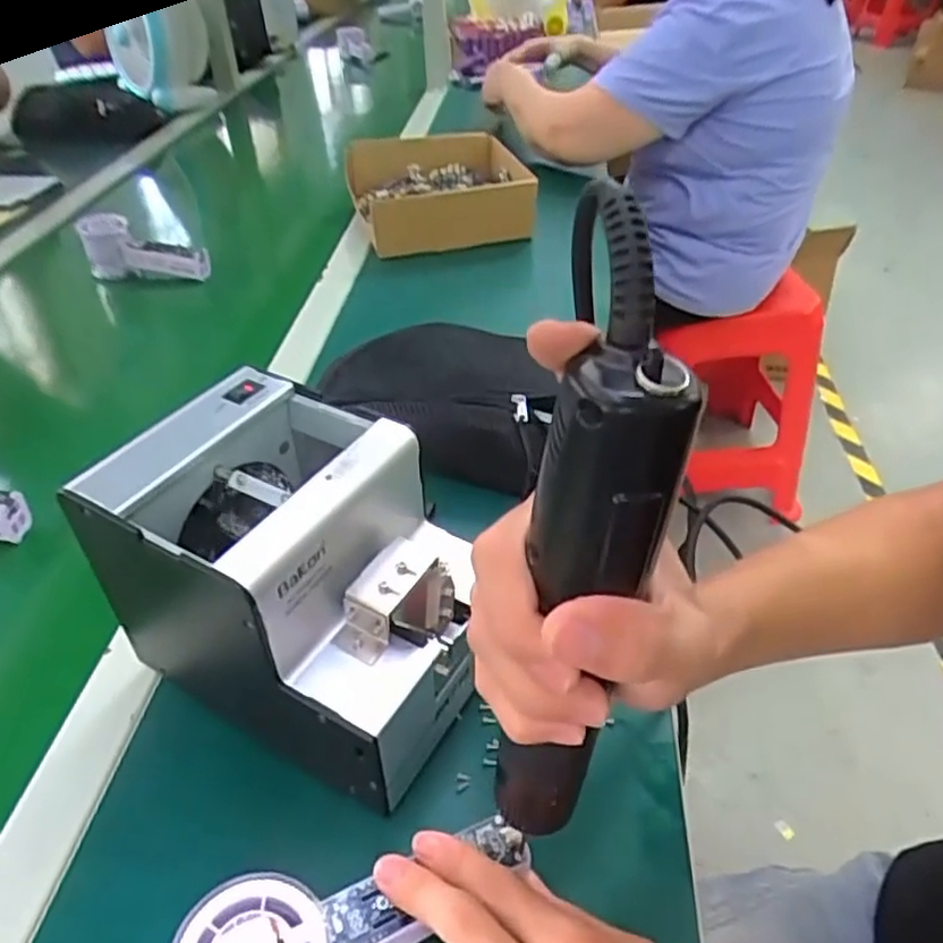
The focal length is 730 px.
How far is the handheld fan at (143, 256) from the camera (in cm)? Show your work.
Edges: (83, 249), (205, 250)
Real span: about 14.3 cm
Span in the image = sqrt((205 - 83)^2 + (250 - 249)^2) = 122 px
Depth = focal length * real span / span in the image = 730 * 14.3 / 122 = 85.6 cm
